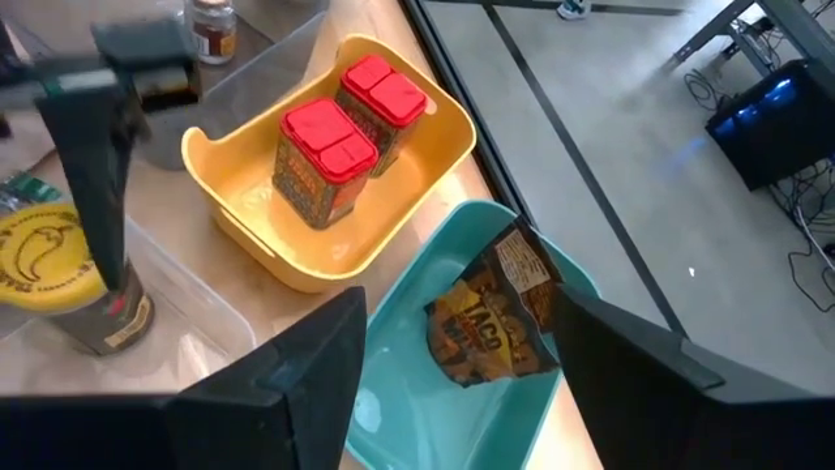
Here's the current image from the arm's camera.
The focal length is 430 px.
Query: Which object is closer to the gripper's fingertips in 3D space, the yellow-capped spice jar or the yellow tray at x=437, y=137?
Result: yellow-capped spice jar
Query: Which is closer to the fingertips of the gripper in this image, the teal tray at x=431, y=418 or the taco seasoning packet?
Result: taco seasoning packet
